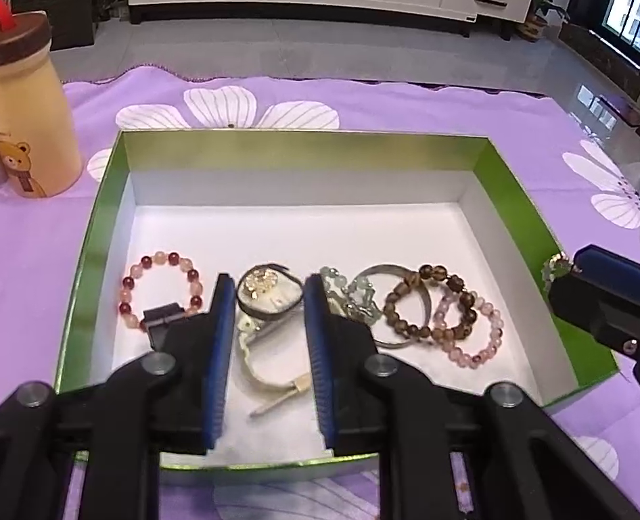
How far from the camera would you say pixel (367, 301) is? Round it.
Roughly 27 cm
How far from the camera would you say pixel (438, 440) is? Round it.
Roughly 7 cm
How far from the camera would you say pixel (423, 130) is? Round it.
Roughly 43 cm
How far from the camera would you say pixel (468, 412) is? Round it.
Roughly 8 cm
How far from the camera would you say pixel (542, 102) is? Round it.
Roughly 54 cm
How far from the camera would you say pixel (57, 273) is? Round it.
Roughly 25 cm
